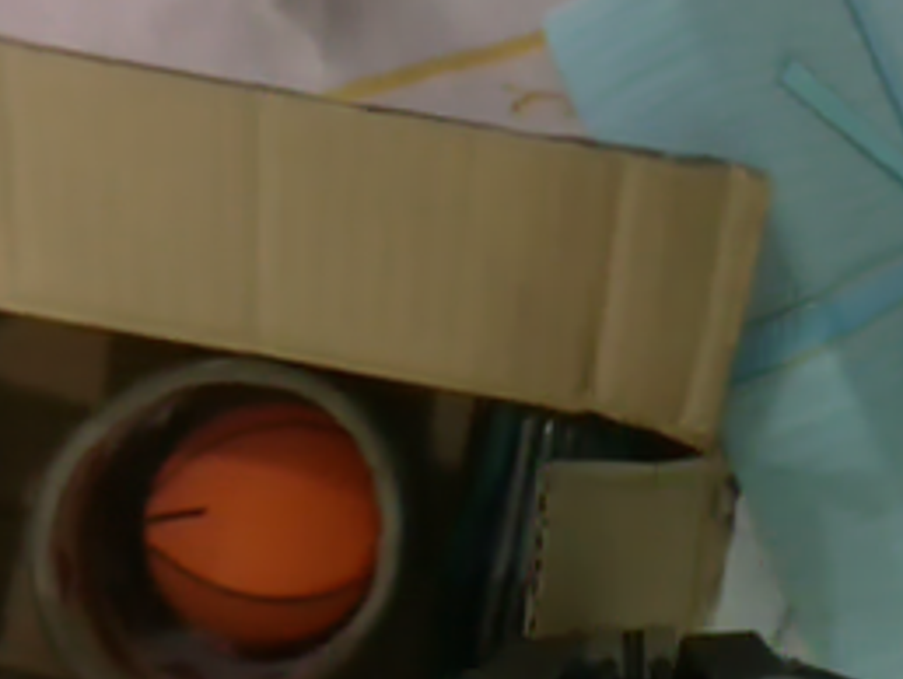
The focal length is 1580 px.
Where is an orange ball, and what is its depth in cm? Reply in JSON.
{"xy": [264, 530], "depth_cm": 37.7}
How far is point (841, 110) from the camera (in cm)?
33.2
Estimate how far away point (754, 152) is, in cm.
30.0
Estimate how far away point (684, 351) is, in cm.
28.7
